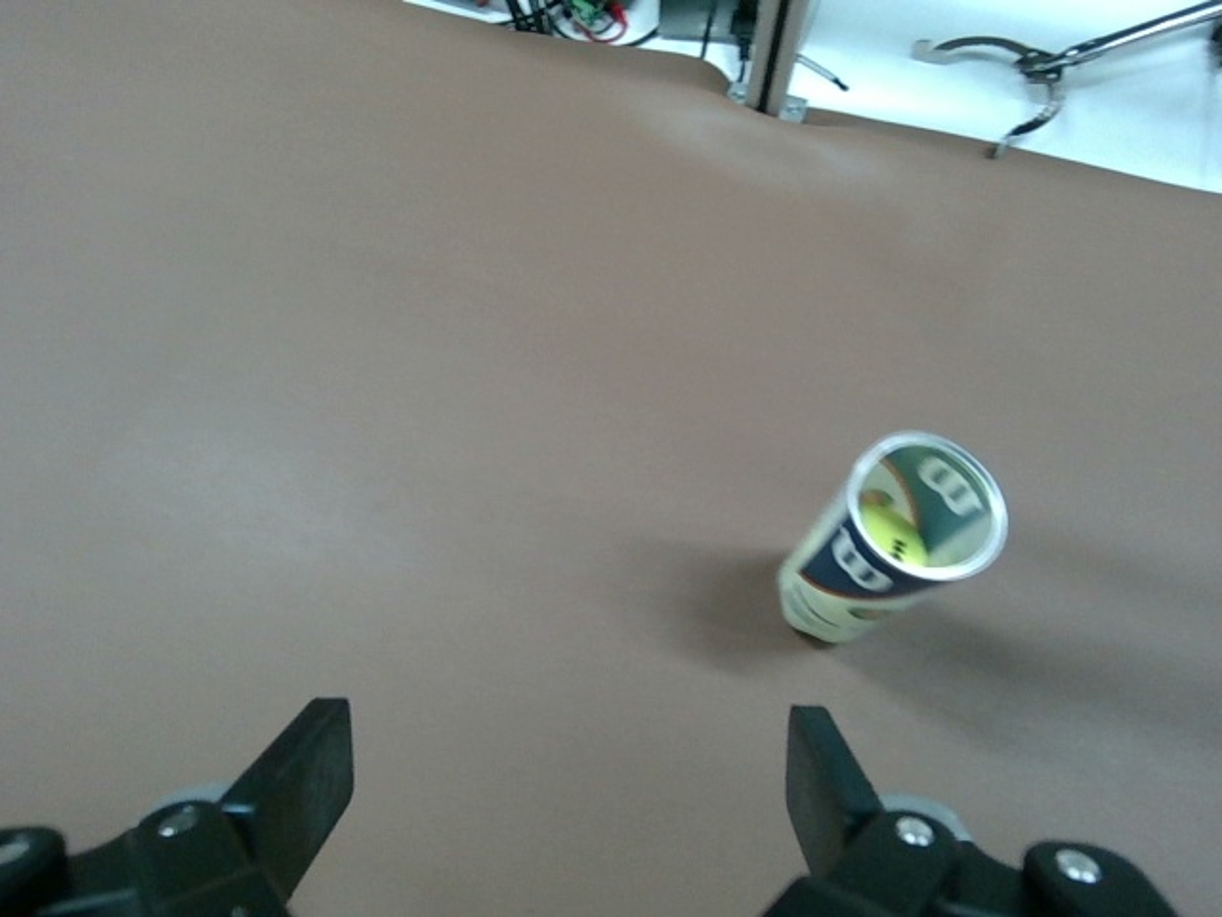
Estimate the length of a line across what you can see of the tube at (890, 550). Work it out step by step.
Actual size ≈ 7.5 cm
Edges: (849, 471), (915, 598)
Size in the image = sqrt((915 - 849)^2 + (598 - 471)^2) = 143 px
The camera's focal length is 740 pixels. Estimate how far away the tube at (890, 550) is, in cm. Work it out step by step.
Distance = focal length * actual size / size in the image = 740 * 7.5 / 143 = 38.8 cm
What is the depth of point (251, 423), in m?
0.612
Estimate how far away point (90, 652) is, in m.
0.542
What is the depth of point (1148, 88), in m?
0.761
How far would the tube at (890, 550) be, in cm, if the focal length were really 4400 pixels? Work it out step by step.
Distance = focal length * actual size / size in the image = 4400 * 7.5 / 143 = 230.8 cm
